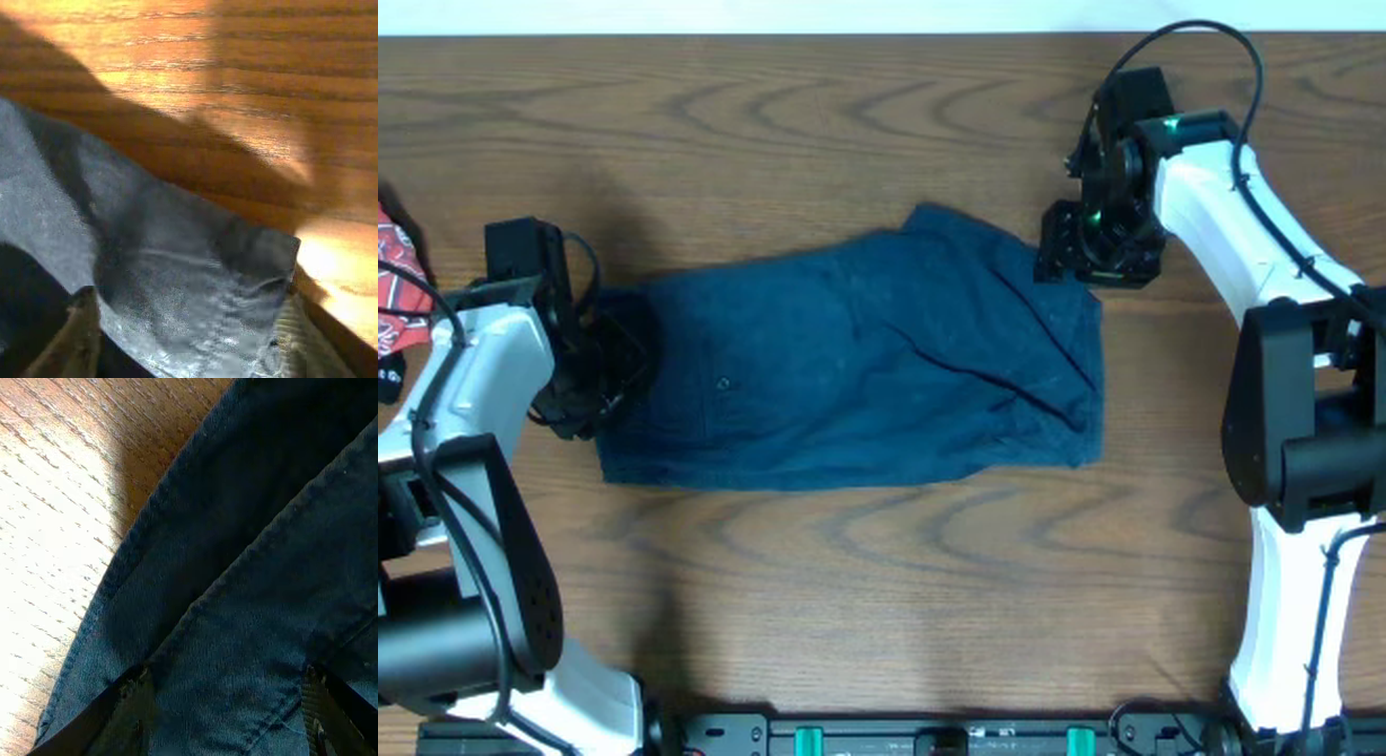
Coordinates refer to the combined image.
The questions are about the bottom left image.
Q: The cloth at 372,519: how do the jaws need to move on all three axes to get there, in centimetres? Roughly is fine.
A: right by 4 cm, then up by 4 cm, then forward by 3 cm
